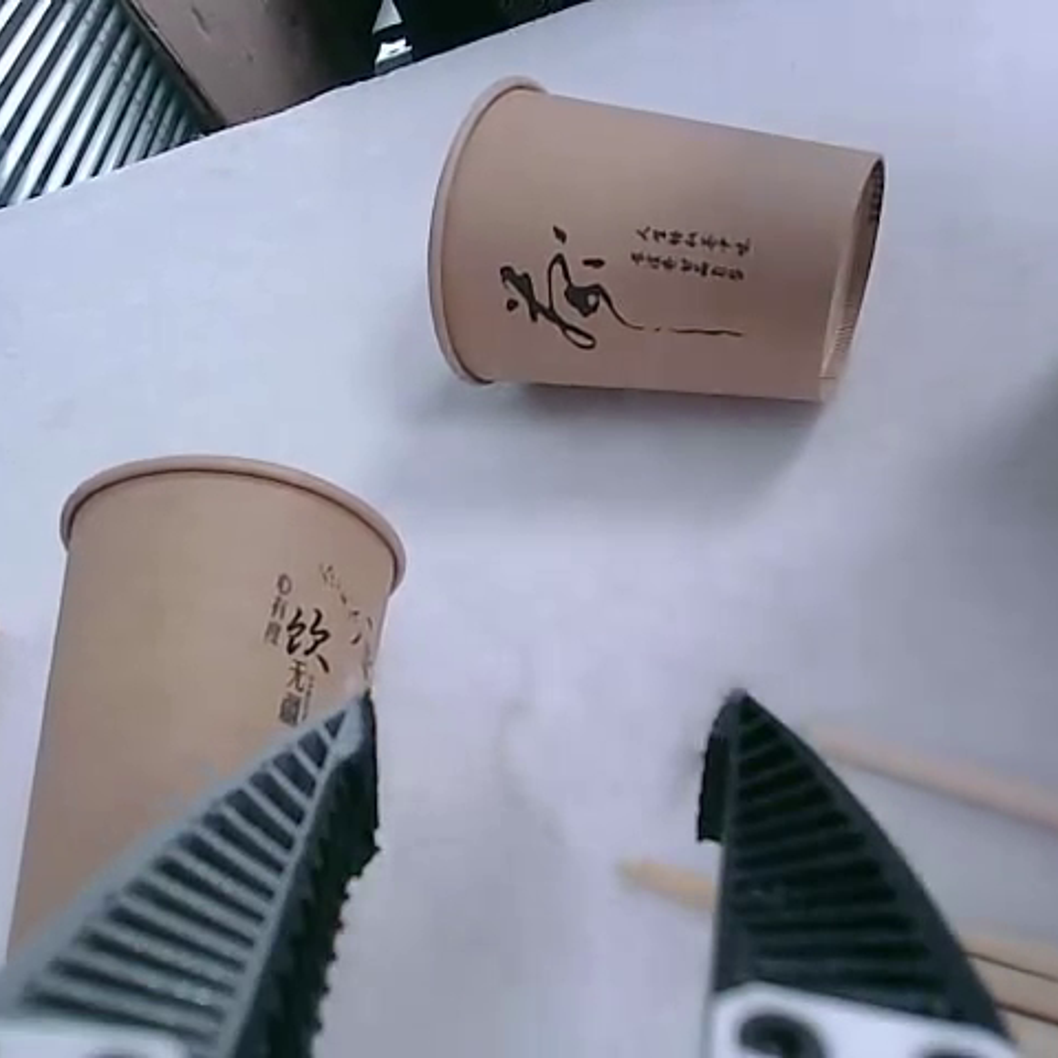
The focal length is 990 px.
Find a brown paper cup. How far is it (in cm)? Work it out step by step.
Pixel: (618, 247)
Edges: (432, 216), (859, 306)
Apparent size = √((859 - 432)² + (306 - 216)²) = 436 px
Physical size ≈ 10.1 cm
Depth = focal length × physical size / apparent size = 990 × 10.1 / 436 = 22.9 cm
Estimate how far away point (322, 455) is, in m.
0.302
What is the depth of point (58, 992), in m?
0.081
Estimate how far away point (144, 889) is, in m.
0.092
